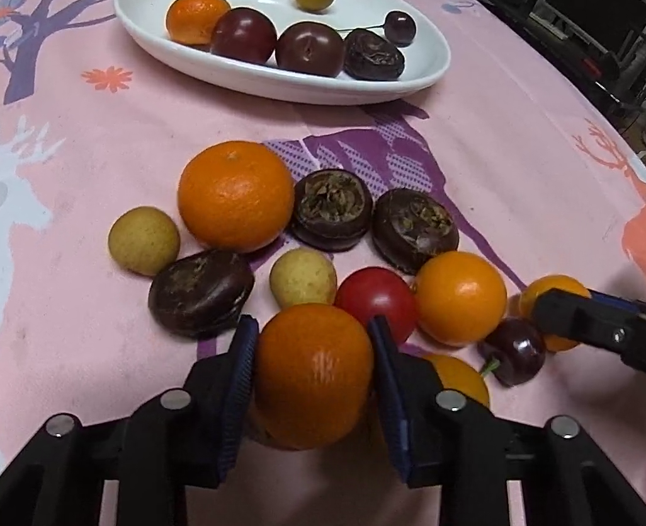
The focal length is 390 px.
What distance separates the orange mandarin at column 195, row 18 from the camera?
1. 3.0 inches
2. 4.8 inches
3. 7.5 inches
3
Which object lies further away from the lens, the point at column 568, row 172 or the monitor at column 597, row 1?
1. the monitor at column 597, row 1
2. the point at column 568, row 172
1
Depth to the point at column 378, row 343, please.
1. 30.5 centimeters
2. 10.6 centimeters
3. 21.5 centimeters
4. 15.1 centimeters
2
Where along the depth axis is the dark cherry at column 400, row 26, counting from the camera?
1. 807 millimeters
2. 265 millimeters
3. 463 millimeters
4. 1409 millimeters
2
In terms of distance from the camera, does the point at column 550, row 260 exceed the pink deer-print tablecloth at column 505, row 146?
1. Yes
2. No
2
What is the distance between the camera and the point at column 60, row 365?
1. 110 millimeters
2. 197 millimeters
1
